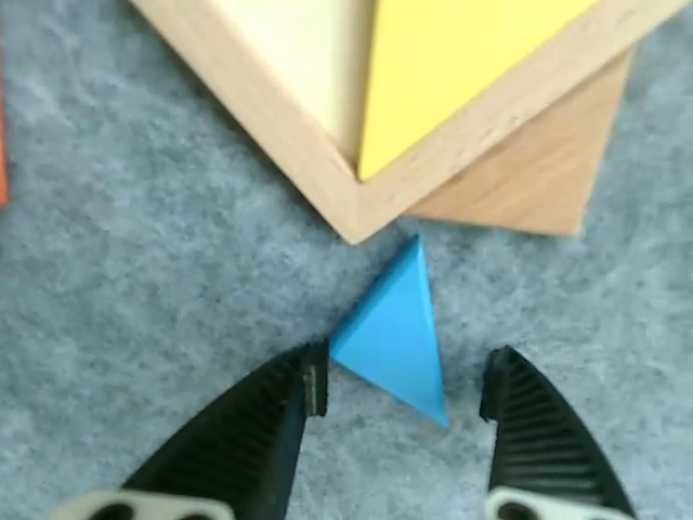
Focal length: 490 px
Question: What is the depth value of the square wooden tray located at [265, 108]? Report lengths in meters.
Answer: 0.086 meters

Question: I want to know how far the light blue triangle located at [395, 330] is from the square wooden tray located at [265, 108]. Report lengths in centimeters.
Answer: 5.1 centimeters

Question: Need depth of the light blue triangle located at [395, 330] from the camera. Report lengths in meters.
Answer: 0.104 meters

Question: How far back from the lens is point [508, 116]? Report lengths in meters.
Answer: 0.085 meters

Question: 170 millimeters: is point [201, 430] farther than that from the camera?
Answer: No

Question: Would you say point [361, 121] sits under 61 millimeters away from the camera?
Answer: No

